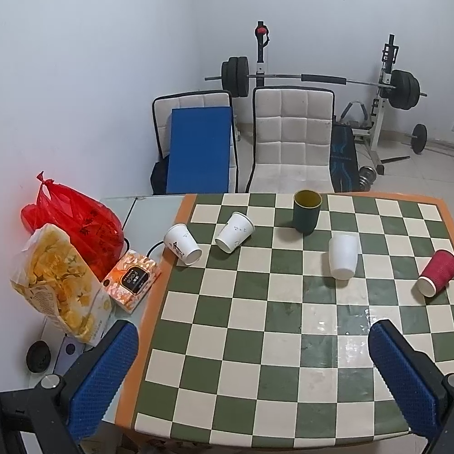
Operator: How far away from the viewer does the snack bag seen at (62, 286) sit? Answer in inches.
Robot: around 17.4 in
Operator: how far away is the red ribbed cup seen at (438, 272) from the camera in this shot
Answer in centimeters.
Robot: around 56.5 cm
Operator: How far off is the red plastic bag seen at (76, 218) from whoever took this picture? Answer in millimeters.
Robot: around 597 mm
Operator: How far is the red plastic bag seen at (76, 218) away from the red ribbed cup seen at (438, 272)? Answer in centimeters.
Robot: around 90.1 cm
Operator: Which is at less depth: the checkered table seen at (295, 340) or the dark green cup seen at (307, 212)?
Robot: the checkered table
